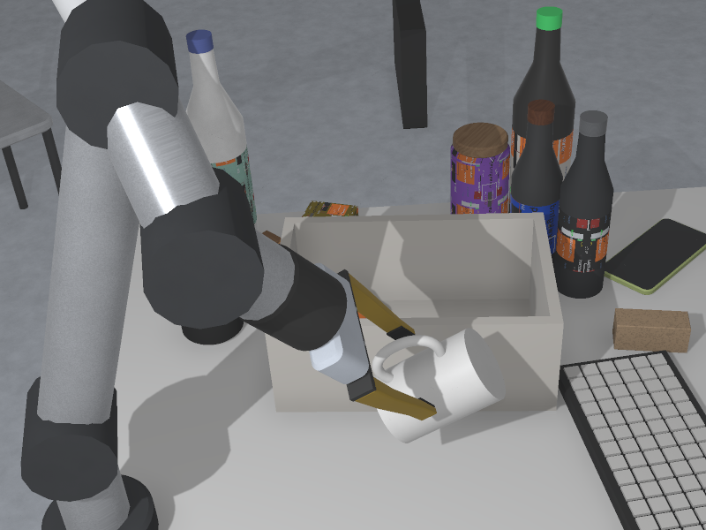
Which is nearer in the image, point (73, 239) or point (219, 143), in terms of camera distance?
point (73, 239)

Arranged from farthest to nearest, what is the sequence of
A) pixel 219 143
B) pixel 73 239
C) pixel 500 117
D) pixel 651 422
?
pixel 500 117 > pixel 219 143 > pixel 651 422 > pixel 73 239

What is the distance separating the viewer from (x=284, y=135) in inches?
139.19

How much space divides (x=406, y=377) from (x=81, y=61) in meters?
0.43

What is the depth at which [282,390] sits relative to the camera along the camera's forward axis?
106.2 centimetres

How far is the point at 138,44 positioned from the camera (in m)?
0.64

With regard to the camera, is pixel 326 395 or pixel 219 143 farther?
pixel 219 143

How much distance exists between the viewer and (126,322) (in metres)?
1.22

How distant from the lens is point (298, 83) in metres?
3.87

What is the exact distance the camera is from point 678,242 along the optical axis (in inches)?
50.18

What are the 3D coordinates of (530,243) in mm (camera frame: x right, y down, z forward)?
(207, -25, 1160)

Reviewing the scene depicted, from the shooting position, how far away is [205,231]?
636 mm

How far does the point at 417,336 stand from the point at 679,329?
0.36 metres

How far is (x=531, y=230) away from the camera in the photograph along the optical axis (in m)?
1.15

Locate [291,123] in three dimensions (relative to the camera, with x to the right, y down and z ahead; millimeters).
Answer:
(-222, -513, 3607)

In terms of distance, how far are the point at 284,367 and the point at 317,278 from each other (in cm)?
31.1

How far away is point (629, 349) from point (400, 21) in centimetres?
242.4
